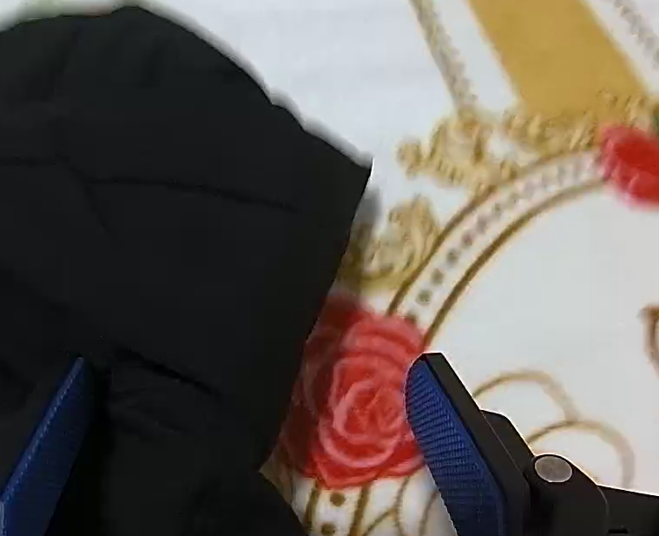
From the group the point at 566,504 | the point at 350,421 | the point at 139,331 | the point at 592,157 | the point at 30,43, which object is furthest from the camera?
the point at 592,157

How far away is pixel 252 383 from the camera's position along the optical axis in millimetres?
133

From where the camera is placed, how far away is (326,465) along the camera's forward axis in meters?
0.16

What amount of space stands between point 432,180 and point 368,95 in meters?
0.05

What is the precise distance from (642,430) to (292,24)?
24.7 centimetres

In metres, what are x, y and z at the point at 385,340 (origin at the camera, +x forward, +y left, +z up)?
(0.182, -0.020, -0.025)

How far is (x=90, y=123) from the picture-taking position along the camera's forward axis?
147 mm

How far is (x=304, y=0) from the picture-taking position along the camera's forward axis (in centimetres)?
26.9

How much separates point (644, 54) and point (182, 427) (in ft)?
0.97

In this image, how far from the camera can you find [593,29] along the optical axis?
0.838 feet

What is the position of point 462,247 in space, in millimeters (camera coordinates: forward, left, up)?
(198, -51, 7)

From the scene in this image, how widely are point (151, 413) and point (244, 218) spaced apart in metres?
0.06

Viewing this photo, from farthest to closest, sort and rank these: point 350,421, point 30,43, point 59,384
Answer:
point 30,43
point 350,421
point 59,384

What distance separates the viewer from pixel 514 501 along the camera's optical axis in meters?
0.07

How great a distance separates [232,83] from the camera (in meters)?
0.18

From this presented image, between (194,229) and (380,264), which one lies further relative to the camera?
(380,264)

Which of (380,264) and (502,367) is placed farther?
(380,264)

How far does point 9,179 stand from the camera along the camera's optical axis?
0.439 ft

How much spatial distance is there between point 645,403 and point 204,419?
0.15 metres

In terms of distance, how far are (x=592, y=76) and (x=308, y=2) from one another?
159 mm

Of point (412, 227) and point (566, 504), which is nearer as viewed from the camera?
point (566, 504)

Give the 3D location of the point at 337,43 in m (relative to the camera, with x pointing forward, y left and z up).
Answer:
(0.252, -0.006, 0.112)

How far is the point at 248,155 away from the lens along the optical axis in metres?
0.15
